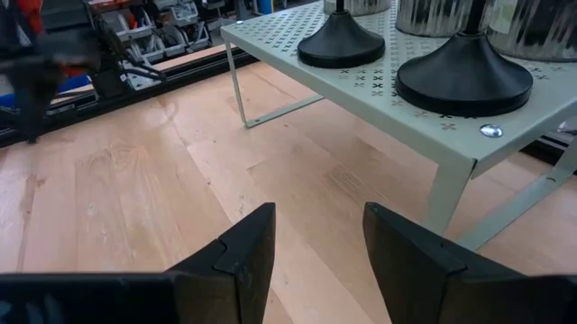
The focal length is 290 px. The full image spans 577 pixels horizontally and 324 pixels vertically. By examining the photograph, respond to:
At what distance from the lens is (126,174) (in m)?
0.37

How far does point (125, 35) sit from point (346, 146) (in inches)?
76.97

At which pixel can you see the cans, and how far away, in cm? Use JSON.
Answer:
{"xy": [432, 15], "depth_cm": 23.0}

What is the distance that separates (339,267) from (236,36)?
0.25 metres

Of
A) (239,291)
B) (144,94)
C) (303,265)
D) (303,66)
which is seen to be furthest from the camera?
(144,94)

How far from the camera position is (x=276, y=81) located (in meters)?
0.53

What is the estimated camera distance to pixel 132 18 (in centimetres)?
183.3

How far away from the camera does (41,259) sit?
0.911 ft

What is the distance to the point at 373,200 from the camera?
288 mm

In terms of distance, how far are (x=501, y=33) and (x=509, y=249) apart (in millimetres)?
164

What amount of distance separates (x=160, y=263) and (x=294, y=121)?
0.815ft

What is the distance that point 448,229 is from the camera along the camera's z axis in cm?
25.3

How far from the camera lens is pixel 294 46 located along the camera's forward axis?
256 mm

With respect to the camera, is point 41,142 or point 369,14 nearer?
point 369,14

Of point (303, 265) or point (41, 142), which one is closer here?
point (303, 265)

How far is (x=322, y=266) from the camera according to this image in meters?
0.24

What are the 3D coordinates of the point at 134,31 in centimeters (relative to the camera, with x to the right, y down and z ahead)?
(-97.8, -83.8, 181.3)

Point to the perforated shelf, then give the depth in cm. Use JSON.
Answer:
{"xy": [379, 85], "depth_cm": 17.9}

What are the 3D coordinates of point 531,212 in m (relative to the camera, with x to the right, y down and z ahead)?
(0.212, 0.042, 0.256)
